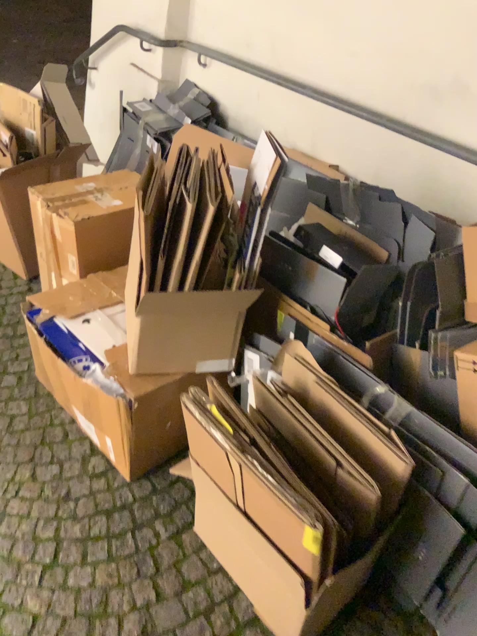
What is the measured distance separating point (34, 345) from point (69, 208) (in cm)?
48

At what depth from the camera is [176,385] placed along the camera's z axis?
1.44 metres

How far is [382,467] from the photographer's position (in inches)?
43.7

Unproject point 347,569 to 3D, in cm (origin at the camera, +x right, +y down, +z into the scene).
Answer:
(23, 53, 108)

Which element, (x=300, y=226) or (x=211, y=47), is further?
(x=211, y=47)

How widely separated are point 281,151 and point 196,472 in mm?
772

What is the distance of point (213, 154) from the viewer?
58.1 inches

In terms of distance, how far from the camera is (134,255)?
1.37 metres

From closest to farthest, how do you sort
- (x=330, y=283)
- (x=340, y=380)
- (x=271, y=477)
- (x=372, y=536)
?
1. (x=271, y=477)
2. (x=372, y=536)
3. (x=340, y=380)
4. (x=330, y=283)

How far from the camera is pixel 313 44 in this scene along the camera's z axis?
192 centimetres

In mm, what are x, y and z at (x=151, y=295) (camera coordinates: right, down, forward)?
(-199, -36, 1225)

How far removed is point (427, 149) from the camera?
1.64m

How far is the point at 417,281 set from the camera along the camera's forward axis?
1.30 meters

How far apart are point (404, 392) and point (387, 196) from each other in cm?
54

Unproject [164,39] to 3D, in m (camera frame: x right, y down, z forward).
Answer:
(-0.36, -1.33, 2.59)

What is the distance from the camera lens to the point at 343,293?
4.45 feet

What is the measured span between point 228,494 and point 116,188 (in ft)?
3.37

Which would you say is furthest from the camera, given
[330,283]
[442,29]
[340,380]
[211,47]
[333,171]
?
[211,47]

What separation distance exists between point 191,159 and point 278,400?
64 centimetres

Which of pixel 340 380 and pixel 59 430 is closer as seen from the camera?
pixel 340 380

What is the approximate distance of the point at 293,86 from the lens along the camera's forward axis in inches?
79.7

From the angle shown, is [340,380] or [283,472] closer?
[283,472]

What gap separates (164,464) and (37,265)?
0.88 m
